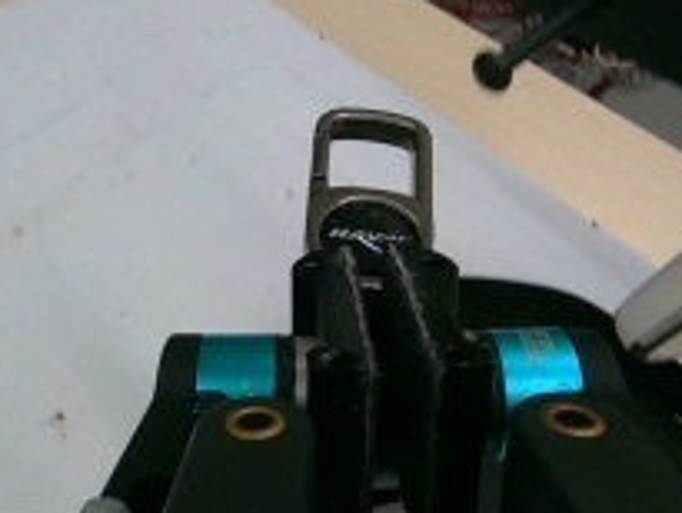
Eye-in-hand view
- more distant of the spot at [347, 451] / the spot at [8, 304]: spot at [8, 304]
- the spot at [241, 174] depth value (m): 0.380
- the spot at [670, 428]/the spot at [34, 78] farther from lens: spot at [34, 78]
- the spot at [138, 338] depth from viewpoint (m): 0.326
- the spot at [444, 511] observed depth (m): 0.081
